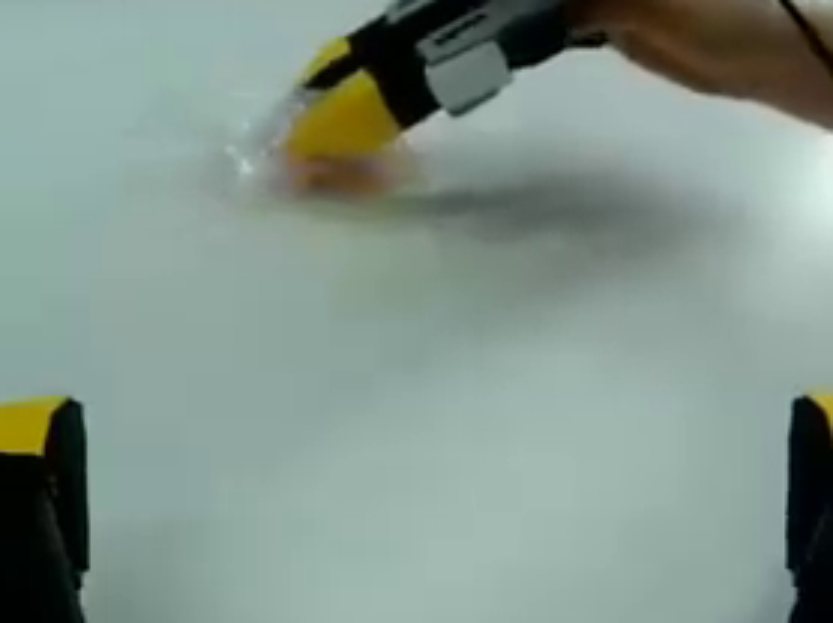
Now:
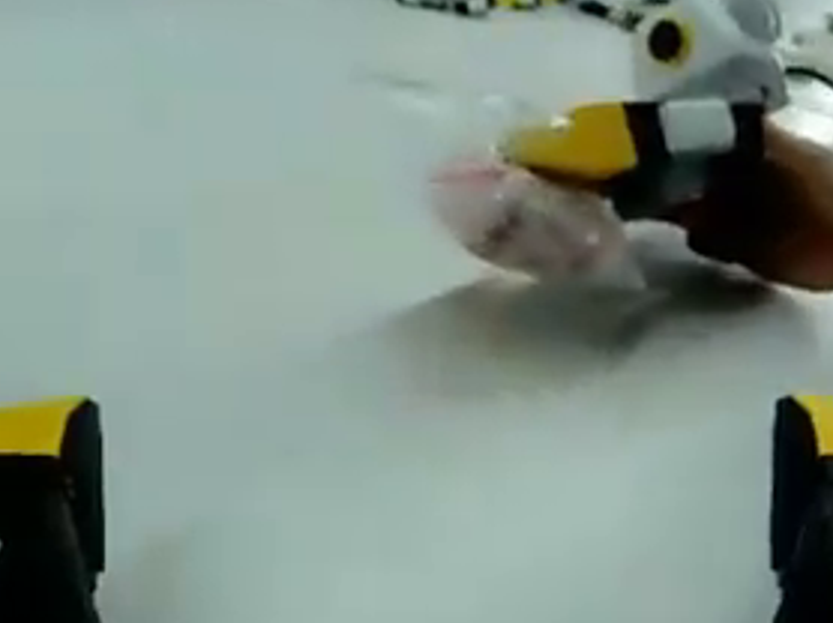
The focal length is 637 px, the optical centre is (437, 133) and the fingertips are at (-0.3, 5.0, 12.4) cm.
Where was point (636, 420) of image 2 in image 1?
[646, 402]
